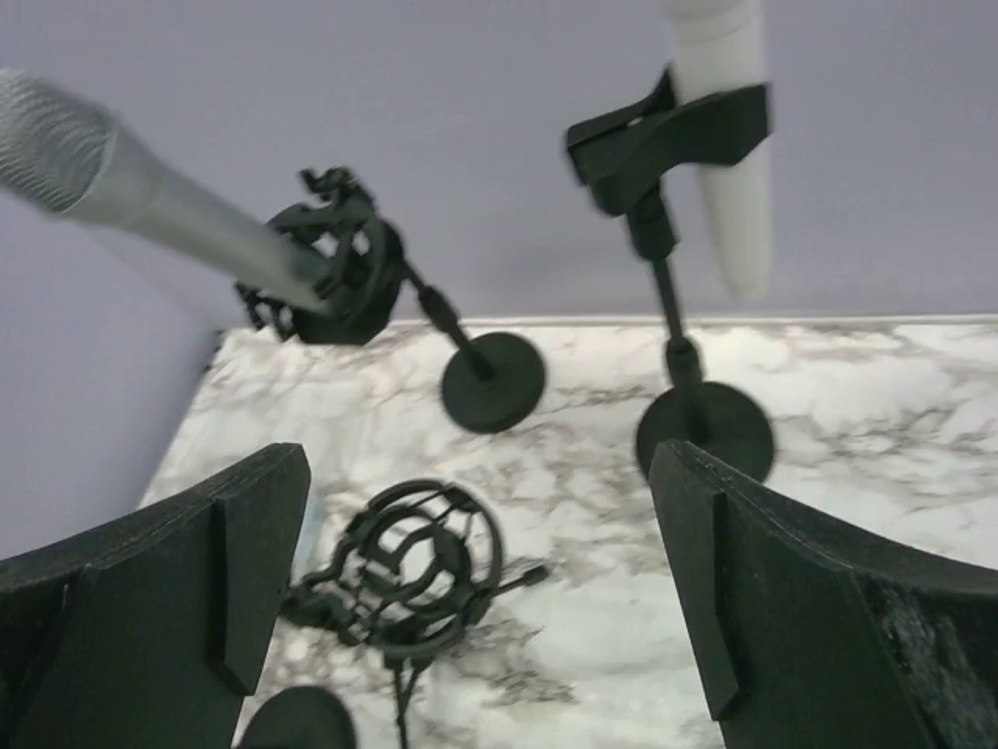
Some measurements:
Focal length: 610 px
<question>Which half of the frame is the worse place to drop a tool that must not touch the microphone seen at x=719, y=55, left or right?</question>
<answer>right</answer>
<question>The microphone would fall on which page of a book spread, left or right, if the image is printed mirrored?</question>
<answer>left</answer>
